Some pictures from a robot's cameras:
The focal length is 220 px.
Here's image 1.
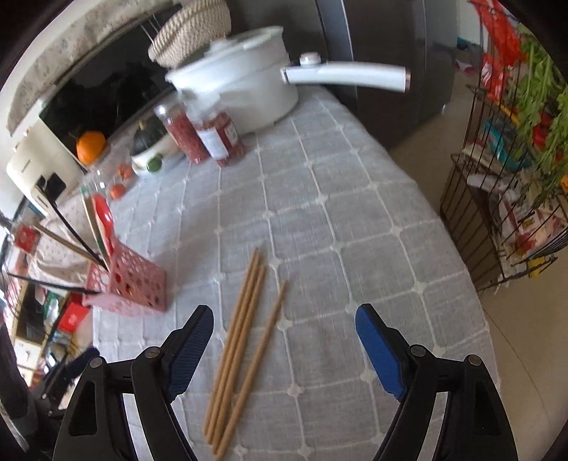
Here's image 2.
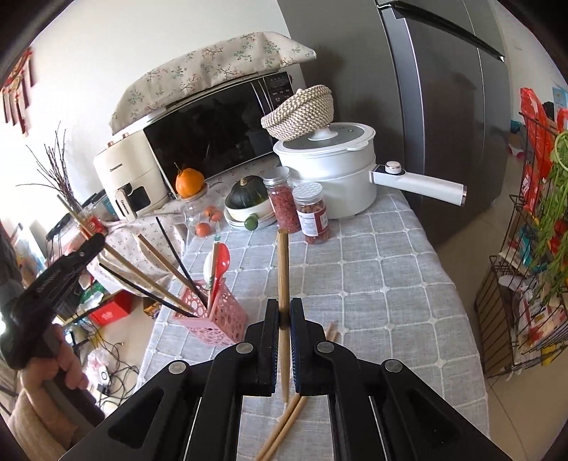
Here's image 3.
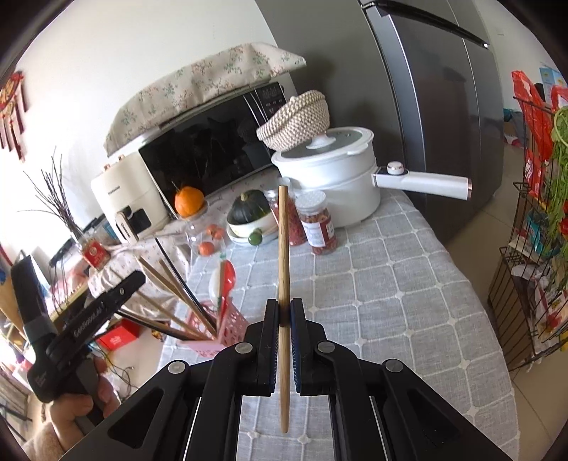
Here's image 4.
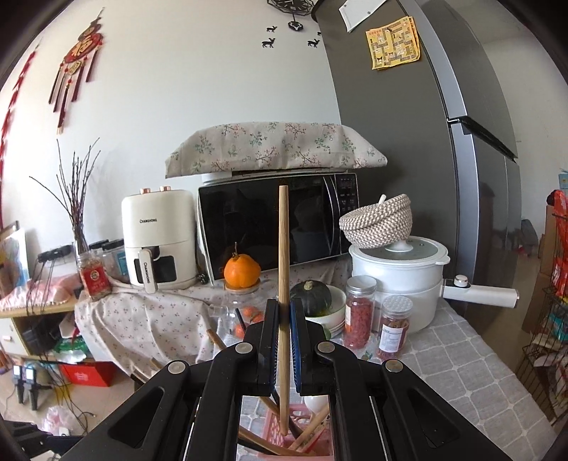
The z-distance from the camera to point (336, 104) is 0.839 m.
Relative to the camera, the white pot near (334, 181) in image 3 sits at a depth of 0.390 m.
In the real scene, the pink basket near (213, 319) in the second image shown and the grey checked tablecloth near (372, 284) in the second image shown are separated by 0.258 m, point to point.
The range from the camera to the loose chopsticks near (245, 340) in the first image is 0.212 m.
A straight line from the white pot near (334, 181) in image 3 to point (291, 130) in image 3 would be 0.131 m long.
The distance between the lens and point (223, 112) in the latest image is 0.721 m.
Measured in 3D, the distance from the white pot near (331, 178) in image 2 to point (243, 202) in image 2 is 0.221 m.
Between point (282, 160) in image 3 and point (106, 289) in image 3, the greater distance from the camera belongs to point (106, 289) in image 3.
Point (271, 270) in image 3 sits 0.454 m from the camera.
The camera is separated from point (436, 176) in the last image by 0.492 m.
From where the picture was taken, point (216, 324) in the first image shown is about 0.232 m away.
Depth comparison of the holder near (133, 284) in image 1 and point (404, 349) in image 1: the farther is the holder near (133, 284) in image 1.
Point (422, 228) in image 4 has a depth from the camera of 0.586 m.
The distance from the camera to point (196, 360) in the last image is 0.546 m.
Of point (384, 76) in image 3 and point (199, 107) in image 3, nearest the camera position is point (384, 76) in image 3.
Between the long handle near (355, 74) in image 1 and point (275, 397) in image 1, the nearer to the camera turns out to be point (275, 397) in image 1.
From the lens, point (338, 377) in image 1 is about 0.175 m away.
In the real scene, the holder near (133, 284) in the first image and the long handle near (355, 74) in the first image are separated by 0.418 m, point to point.
